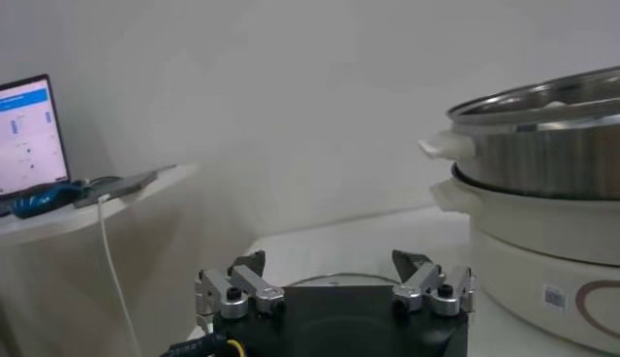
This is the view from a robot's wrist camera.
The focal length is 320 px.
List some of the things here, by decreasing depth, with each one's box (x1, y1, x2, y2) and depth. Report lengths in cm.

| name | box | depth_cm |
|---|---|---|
| laptop | [0, 75, 70, 203] | 67.2 |
| blue object | [11, 183, 83, 218] | 42.5 |
| white electric steamer pot | [420, 68, 620, 354] | 25.7 |

